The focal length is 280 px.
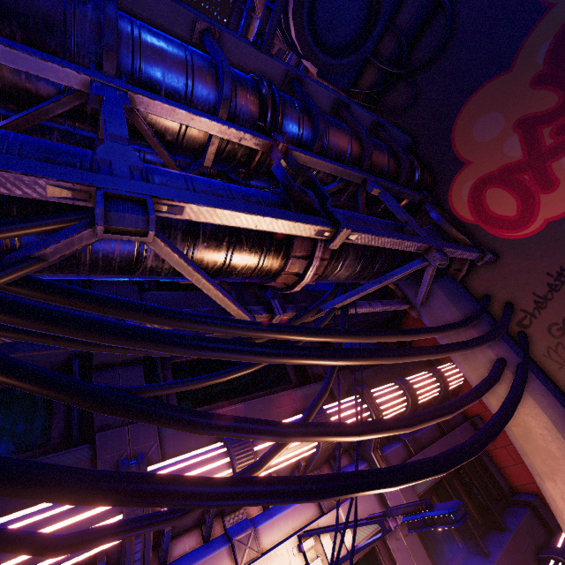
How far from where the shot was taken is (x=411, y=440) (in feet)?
25.1

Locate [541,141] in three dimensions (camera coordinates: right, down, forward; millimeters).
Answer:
(6012, -3267, 6555)

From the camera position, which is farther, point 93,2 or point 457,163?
point 457,163

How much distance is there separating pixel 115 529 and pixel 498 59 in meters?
11.5

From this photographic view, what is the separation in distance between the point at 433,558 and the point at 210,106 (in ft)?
33.7

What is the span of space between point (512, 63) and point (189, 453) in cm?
1121

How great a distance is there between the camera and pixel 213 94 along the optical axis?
4418 mm

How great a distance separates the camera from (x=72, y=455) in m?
4.21

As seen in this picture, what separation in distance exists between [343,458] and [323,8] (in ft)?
37.0

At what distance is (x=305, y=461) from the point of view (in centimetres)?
570

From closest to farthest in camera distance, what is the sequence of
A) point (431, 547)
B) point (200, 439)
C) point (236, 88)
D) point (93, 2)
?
point (93, 2) < point (236, 88) < point (200, 439) < point (431, 547)

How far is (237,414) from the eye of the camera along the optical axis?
18.8 ft

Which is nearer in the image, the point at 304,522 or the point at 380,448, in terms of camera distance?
the point at 304,522

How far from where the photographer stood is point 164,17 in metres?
4.68

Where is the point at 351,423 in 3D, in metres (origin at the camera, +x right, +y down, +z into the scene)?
(0.75, 1.52, 3.04)

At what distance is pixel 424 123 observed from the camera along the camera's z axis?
8.78 meters

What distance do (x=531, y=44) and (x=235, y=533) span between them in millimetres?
12053

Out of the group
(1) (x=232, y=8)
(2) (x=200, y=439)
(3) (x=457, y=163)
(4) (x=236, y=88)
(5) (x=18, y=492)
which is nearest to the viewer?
(5) (x=18, y=492)

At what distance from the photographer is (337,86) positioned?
1033cm

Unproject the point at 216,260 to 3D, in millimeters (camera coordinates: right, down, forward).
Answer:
(-806, -265, 3461)

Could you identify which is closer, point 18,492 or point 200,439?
point 18,492

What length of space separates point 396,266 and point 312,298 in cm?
406

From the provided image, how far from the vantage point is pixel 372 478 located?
2473 millimetres
